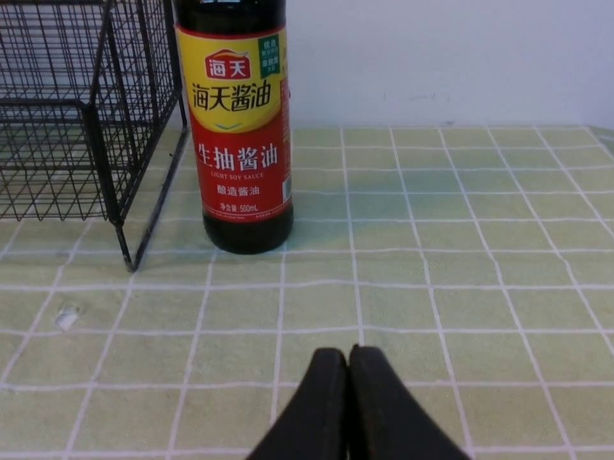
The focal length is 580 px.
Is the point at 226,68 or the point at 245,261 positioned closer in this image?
the point at 226,68

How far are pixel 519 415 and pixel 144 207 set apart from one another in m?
0.31

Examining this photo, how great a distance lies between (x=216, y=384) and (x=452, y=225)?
0.22 meters

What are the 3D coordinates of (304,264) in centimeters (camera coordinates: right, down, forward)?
(-0.2, 2.3, 39.4)

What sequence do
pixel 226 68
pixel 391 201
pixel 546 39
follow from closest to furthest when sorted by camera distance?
pixel 226 68 < pixel 391 201 < pixel 546 39

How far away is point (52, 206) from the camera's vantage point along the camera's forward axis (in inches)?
18.18

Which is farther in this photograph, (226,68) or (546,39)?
(546,39)

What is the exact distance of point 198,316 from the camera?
1.160 feet

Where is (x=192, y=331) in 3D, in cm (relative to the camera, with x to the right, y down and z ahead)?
(-6.7, 6.0, 34.3)

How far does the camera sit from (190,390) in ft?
1.01

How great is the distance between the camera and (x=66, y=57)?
556 mm

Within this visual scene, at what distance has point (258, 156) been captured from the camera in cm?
35.2

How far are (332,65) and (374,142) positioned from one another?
8.3cm

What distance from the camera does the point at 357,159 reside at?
1.724 feet

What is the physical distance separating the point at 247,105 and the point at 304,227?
129 millimetres

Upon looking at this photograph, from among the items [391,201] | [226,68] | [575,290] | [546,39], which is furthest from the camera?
[546,39]

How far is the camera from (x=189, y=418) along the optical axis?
11.50 inches

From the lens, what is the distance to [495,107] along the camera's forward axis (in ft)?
1.89

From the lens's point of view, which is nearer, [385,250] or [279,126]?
[279,126]

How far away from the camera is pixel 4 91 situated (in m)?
0.57

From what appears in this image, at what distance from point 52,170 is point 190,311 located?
0.23 meters

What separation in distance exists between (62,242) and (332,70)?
288mm

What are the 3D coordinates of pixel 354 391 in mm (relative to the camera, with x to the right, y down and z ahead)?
(8, 27, 95)
